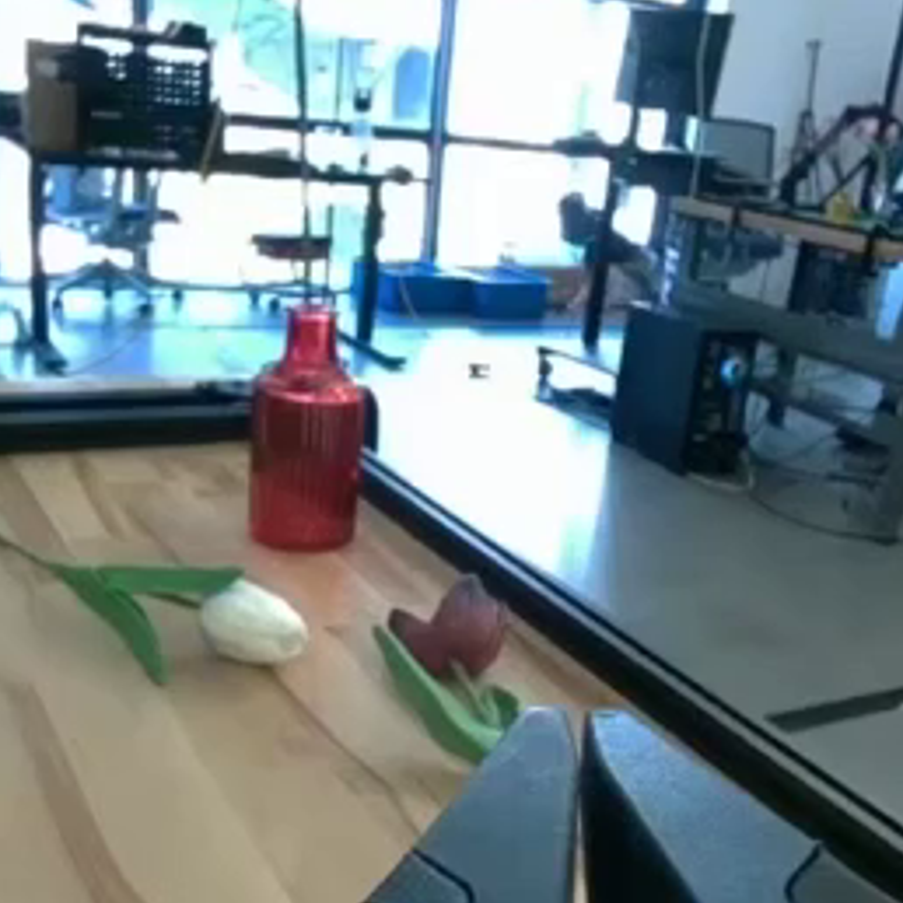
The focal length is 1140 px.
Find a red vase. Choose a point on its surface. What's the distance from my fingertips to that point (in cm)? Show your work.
Where the fingertips would meet: pixel (600, 767), depth ≈ 10.9 cm
Red vase: pixel (306, 414), depth ≈ 59.3 cm
Forward = object depth − fingertip depth = 59.3 − 10.9 = 48.4 cm
Right of the fingertips ≈ -10.6 cm
Down from the fingertips ≈ -10.1 cm
Distance = √(forward² + right² + down²) = √(48.4² + (-10.6)² + (-10.1)²) = 50.6 cm
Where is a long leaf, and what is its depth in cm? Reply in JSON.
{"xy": [453, 726], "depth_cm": 44.1}
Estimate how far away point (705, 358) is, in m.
3.588
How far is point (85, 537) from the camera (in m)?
0.597
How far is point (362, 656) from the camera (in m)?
0.507
